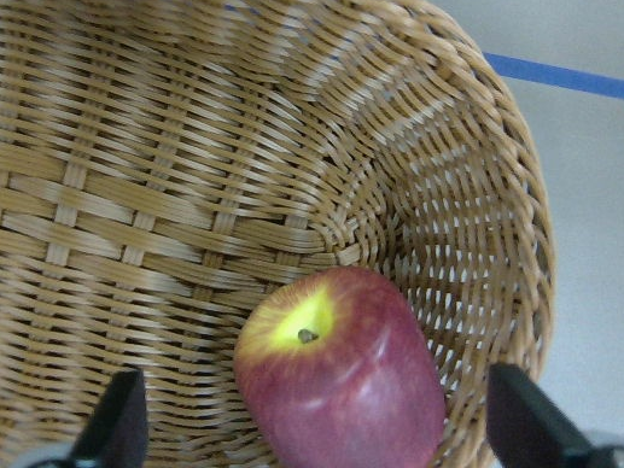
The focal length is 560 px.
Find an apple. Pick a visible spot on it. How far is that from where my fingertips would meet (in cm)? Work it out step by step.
Where the fingertips would meet: pixel (312, 380), depth ~ 16.0 cm
Apple: pixel (337, 374), depth ~ 20.7 cm
Ahead = object depth - fingertip depth = 20.7 - 16.0 = 4.7 cm
Right of the fingertips ~ 1.2 cm
Down from the fingertips ~ 1.5 cm
Distance = sqrt(ahead**2 + right**2 + down**2) = sqrt(4.7**2 + 1.2**2 + 1.5**2) = 5.1 cm
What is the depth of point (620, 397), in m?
0.31
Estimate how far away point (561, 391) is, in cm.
30.5
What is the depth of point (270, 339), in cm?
22.5
